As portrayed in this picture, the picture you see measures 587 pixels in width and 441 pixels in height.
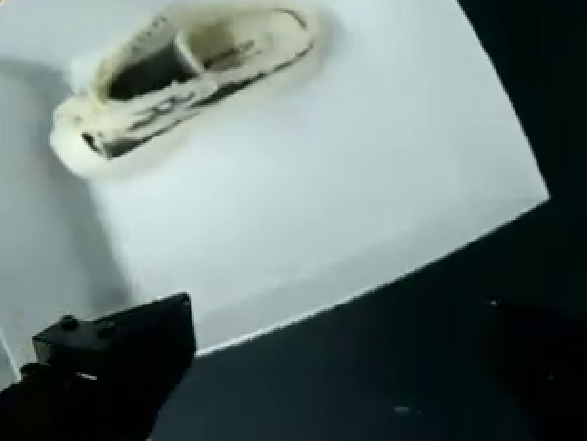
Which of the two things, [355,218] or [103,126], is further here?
[355,218]

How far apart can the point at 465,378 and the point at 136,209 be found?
1.151ft

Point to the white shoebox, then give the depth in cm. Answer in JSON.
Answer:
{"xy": [422, 168], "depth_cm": 33.7}

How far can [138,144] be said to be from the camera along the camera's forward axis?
1.026 ft

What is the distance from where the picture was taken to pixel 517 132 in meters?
0.203

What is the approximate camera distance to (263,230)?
352 millimetres

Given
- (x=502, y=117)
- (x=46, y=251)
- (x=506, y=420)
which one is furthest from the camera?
(x=506, y=420)

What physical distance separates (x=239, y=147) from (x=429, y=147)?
168 mm

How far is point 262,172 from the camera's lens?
35.0 cm

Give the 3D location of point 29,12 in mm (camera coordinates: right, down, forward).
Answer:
(-224, -157, 246)

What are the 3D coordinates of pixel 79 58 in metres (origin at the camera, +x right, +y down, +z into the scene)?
(-0.224, -0.154, 0.346)

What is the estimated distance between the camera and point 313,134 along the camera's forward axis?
1.129 feet

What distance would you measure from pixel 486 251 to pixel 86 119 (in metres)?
0.364

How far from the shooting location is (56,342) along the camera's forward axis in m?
0.073

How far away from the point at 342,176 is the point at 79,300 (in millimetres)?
263

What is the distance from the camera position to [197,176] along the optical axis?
1.165 ft

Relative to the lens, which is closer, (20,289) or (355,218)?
(20,289)

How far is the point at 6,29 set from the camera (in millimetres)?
247
